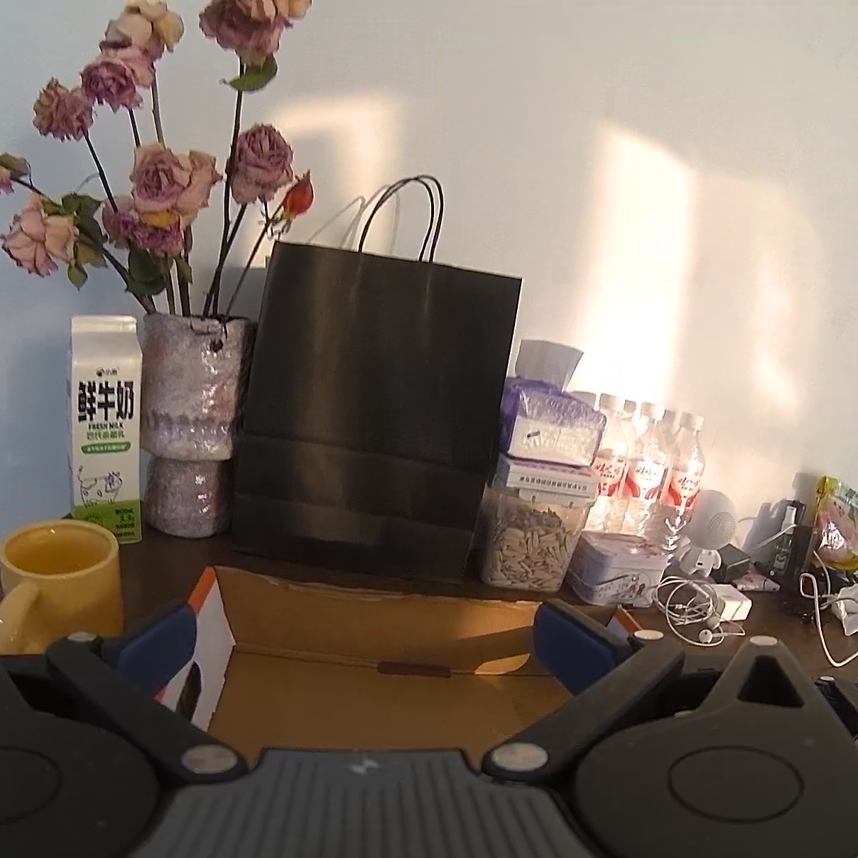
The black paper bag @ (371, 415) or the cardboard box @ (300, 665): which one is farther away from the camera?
black paper bag
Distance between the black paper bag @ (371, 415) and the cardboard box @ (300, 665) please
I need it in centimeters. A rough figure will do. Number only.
26
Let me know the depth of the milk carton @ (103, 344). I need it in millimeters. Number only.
460
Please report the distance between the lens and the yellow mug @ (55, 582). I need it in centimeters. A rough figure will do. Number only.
30
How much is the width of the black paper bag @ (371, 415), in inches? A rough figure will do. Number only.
10
